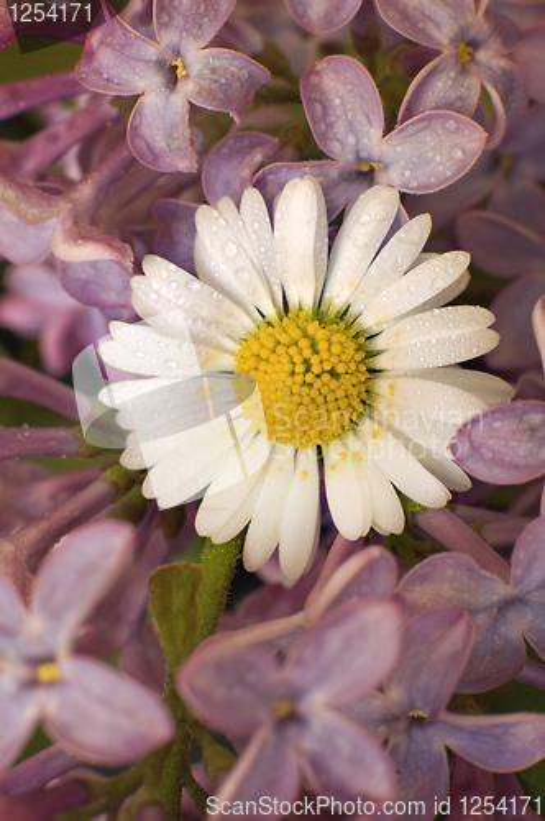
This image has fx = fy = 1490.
Width of the white daisy flower at column 301, row 371 greater than 2 in?
[A] No
[B] Yes
A

Tell me how far it is between the white petal at column 301, row 516 and the yellow disc floret at column 306, row 376.
0.3 in

Please determine how far apart the four-petaled lilac flower at column 365, row 142 and the white daisy flower at column 301, row 371 are.
[A] 0.6 in
[B] 1.2 in
A

